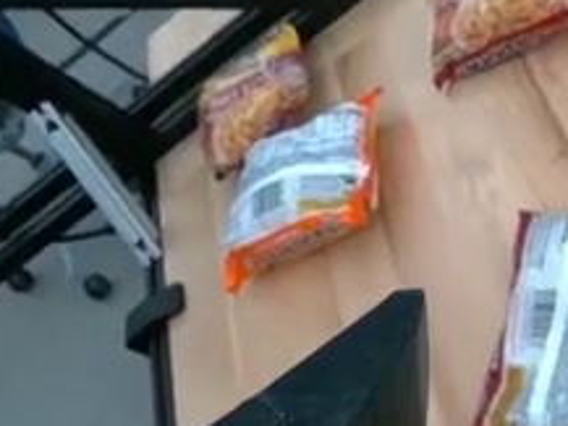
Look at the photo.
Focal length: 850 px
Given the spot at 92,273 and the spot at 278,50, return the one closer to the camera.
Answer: spot at 278,50
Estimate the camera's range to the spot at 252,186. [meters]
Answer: 0.619
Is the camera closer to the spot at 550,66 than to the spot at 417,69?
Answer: yes
